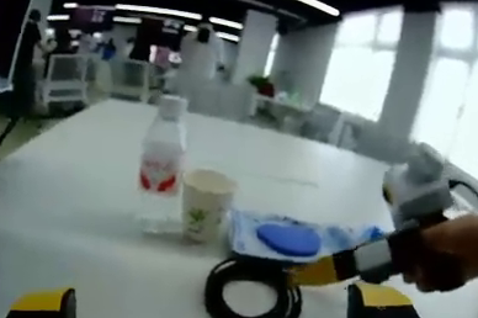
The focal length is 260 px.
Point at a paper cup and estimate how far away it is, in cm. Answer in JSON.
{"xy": [207, 199], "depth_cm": 31.6}
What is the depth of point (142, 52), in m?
2.84
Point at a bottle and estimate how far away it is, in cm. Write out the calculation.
Location: (160, 159)
Edges: (141, 162), (182, 165)
Size in the image = √((182 − 141)² + (165 − 162)²) = 41 px
Real size ≈ 5.0 cm
Depth = focal length × real size / size in the image = 260 × 5.0 / 41 = 31.7 cm
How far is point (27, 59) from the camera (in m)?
2.51
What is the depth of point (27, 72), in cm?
256.9
